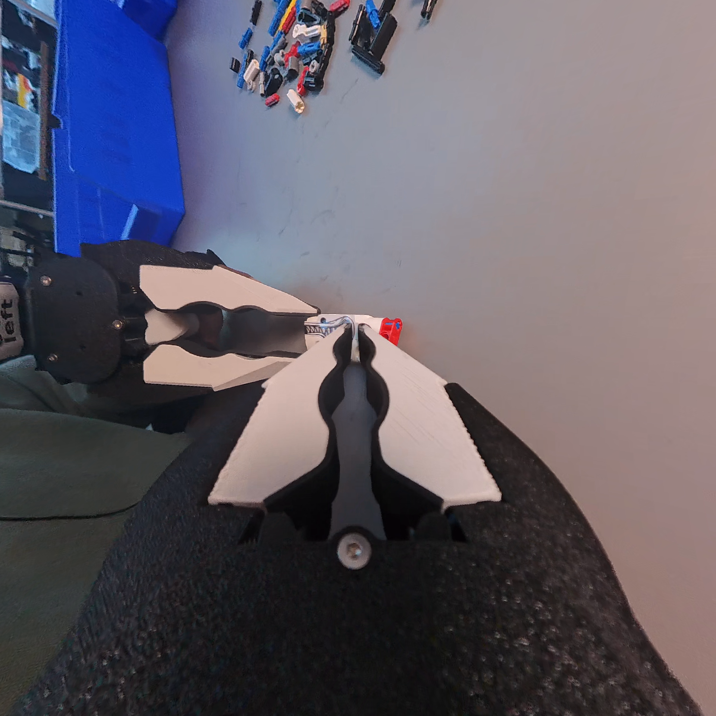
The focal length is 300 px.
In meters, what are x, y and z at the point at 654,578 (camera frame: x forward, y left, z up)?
(0.091, -0.090, -0.067)

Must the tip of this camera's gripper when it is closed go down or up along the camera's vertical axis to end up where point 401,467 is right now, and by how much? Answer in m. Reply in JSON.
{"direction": "down", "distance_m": 0.040}

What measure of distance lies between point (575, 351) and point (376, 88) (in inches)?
6.72

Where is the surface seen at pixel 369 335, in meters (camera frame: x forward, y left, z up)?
(0.123, -0.005, 0.009)

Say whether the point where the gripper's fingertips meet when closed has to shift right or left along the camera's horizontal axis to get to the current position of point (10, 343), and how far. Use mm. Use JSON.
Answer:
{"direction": "left", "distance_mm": 183}

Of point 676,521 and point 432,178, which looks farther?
point 432,178

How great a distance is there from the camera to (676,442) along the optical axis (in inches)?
3.47

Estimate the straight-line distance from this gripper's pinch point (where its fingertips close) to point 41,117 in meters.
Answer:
3.02

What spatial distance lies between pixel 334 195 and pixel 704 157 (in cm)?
15.9

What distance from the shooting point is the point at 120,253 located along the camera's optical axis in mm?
168

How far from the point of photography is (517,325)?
117 mm

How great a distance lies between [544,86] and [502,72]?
0.068 feet

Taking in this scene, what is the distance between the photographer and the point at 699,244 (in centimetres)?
8.5

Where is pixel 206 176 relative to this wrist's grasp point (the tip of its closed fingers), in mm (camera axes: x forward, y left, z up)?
(171, 163, 180)

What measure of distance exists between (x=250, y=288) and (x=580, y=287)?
15.6cm

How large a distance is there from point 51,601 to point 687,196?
37.3cm

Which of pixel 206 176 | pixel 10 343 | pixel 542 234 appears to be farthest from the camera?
pixel 206 176

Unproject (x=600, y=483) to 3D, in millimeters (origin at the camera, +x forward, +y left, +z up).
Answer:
(100, -81, -42)

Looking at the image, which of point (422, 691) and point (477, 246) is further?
point (477, 246)

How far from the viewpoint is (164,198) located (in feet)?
1.13

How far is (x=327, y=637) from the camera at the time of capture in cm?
4.2

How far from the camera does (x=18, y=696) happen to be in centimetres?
16.0

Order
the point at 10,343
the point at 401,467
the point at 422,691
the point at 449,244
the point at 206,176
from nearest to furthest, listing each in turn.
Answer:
the point at 422,691
the point at 401,467
the point at 449,244
the point at 10,343
the point at 206,176

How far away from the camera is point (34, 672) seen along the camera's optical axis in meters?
0.17

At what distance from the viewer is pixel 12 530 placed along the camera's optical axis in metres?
0.22

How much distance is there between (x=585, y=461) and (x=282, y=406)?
0.338 ft

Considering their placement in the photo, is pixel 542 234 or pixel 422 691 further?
pixel 542 234
